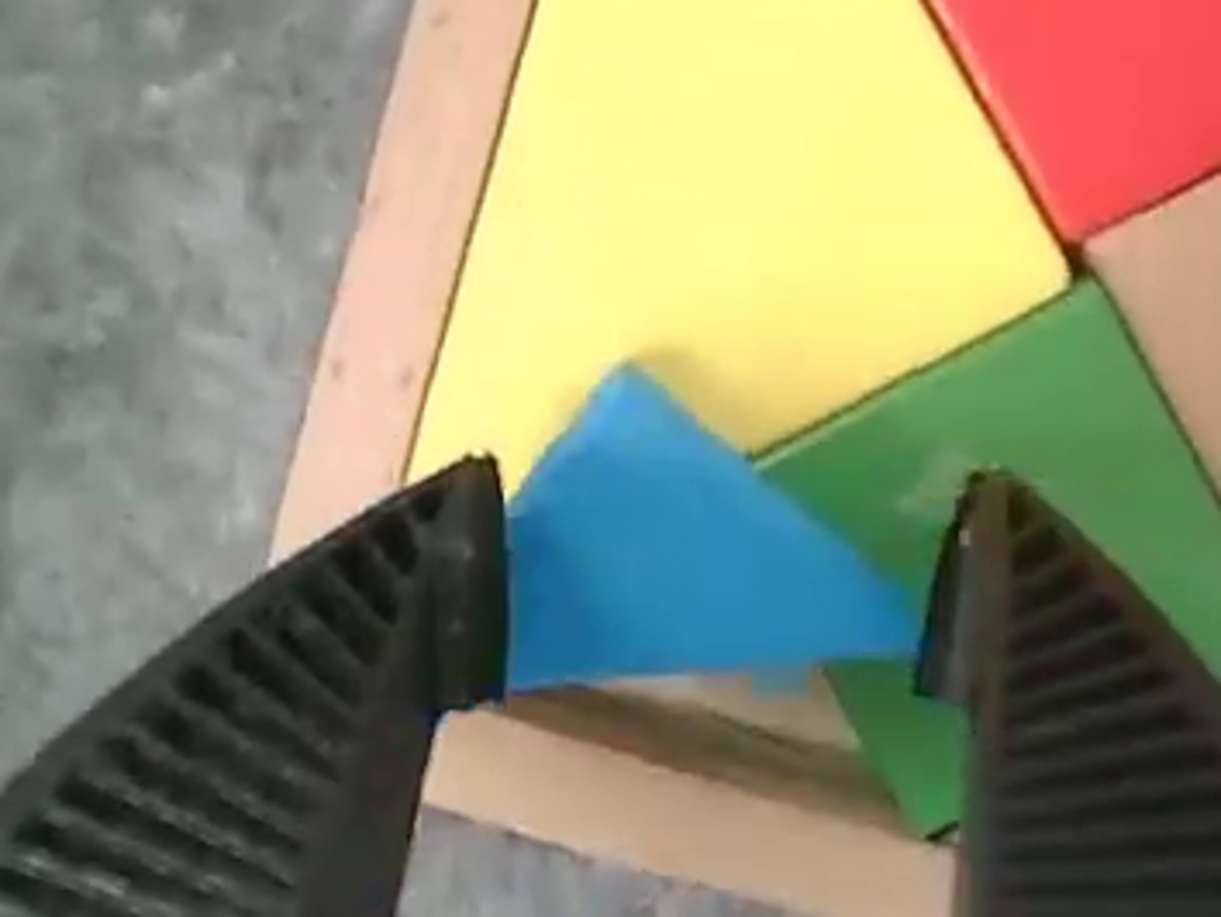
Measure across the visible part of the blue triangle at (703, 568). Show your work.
Real size ≈ 2.2 cm
Endpoints: (692, 413), (712, 675)
Size in pixels = √((712 - 692)² + (675 - 413)²) = 263 px
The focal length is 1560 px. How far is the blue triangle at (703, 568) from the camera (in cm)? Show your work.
Distance = focal length · real size / size in pixels = 1560 · 2.2 / 263 = 13.0 cm
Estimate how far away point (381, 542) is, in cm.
11.3
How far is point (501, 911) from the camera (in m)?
0.15
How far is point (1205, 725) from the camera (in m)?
0.10
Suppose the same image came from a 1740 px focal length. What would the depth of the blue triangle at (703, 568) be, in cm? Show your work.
Distance = focal length · real size / size in pixels = 1740 · 2.2 / 263 = 14.6 cm
